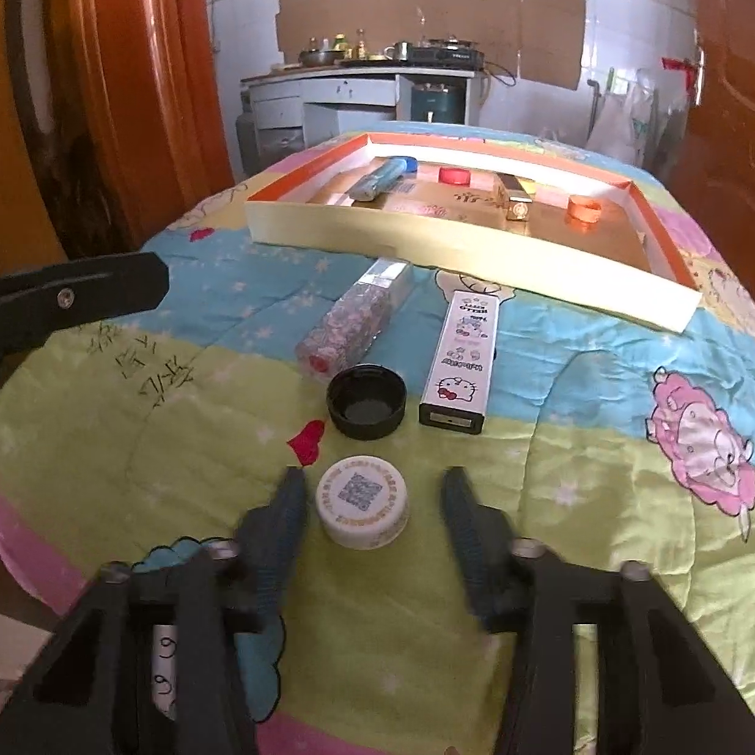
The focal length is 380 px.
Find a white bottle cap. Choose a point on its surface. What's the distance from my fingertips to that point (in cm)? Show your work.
Where the fingertips would meet: pixel (381, 482), depth ≈ 12.9 cm
White bottle cap: pixel (362, 496), depth ≈ 11.3 cm
Ahead = object depth - fingertip depth = 11.3 - 12.9 = -1.6 cm
Right of the fingertips ≈ -0.6 cm
Down from the fingertips ≈ 0.0 cm
Straight-line distance = sqrt(ahead^2 + right^2 + down^2) = sqrt((-1.6)^2 + (-0.6)^2 + 0.0^2) = 1.7 cm
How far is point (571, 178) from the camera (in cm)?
31.4
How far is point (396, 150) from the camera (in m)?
0.37
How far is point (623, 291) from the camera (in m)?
0.17
